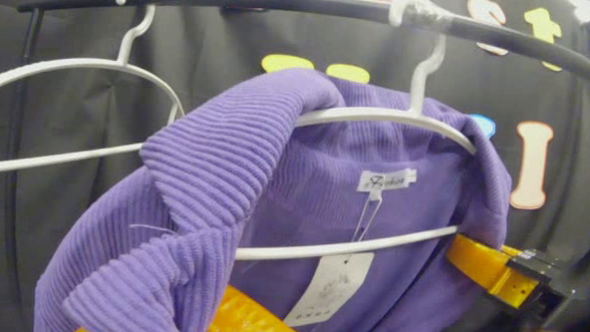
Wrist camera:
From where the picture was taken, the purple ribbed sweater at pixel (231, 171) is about 11 cm away.
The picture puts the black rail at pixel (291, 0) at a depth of 23 cm.
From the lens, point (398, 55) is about 99 cm away.
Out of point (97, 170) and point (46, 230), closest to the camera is point (46, 230).
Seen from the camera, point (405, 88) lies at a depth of 98 cm.
